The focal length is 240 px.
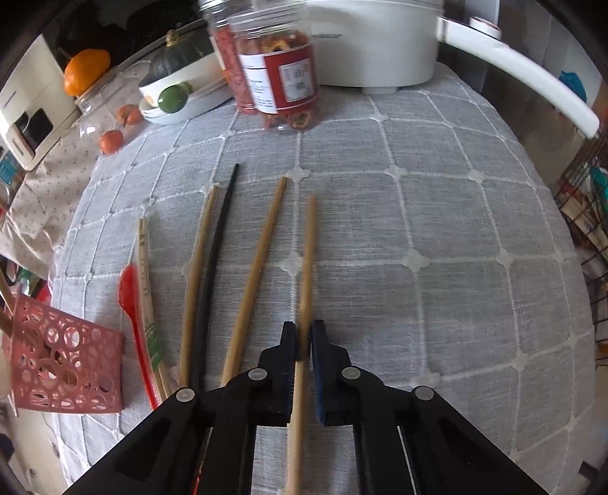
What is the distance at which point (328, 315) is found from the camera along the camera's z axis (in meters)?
0.12

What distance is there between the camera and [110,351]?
116 mm

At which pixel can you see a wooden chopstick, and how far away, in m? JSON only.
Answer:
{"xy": [309, 248], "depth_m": 0.142}

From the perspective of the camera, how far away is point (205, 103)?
8.68 inches

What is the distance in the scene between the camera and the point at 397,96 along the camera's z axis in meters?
0.20

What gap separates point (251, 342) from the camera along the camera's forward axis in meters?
0.12

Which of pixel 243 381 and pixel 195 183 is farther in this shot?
pixel 195 183

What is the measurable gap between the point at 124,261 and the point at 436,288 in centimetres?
23.8

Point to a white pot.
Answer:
(380,44)

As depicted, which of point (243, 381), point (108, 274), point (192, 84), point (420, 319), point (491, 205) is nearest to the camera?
point (243, 381)

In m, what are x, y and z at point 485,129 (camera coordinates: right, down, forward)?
(0.189, -0.130, 0.171)

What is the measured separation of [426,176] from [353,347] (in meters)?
0.13

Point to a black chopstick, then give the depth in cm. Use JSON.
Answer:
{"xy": [213, 267], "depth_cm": 14.5}

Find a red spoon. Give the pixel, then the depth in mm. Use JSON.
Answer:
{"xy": [129, 294], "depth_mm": 139}

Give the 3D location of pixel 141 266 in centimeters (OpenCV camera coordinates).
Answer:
(-12.3, 1.2, 14.8)

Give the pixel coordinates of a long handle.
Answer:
(522,67)

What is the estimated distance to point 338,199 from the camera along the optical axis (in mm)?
155

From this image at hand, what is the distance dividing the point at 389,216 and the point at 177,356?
0.16m

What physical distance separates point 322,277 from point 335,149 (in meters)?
0.10

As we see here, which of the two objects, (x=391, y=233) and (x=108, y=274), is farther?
(x=108, y=274)

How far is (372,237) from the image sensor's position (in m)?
0.14

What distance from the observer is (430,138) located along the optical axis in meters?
0.17
